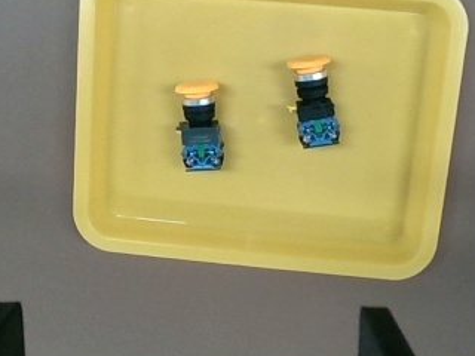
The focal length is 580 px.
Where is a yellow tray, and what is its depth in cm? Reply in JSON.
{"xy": [352, 206], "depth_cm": 54.4}
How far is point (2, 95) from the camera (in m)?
0.550
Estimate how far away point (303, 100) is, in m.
0.508
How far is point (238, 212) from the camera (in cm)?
55.3
